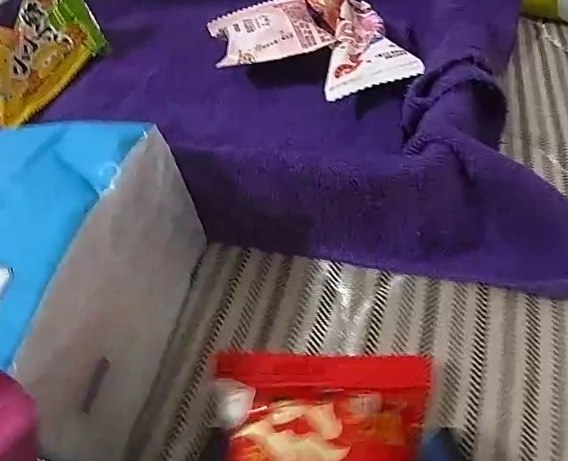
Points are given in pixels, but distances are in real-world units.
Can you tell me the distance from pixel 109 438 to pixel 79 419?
0.61 inches

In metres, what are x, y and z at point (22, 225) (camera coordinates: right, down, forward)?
(-0.060, -0.003, 0.106)

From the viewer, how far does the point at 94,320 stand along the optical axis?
0.11 m

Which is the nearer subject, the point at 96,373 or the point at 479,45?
the point at 96,373

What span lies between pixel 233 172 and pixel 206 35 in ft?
0.55

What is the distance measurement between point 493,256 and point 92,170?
0.12 meters

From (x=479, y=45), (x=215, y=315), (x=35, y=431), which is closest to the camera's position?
(x=35, y=431)

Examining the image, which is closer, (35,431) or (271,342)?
(35,431)

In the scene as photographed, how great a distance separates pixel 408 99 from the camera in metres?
0.16

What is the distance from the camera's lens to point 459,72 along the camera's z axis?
157mm

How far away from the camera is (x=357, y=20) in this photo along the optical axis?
0.23m

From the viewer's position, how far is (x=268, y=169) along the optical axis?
0.14 metres

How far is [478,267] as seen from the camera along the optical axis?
14.5 centimetres

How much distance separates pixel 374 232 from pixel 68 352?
90 millimetres

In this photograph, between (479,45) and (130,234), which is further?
(479,45)

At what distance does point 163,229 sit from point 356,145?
3.12 inches

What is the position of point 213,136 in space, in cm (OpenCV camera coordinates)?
(-2.9, -3.9, 20.5)

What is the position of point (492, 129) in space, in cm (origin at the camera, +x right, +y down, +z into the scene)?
(7.1, -3.7, 16.3)

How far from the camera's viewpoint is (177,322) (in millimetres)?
153

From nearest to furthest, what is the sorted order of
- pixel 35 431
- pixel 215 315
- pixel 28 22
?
pixel 35 431, pixel 215 315, pixel 28 22

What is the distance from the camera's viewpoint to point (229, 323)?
0.15 m

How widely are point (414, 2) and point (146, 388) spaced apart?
0.24 metres

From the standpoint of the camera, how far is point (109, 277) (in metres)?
0.11
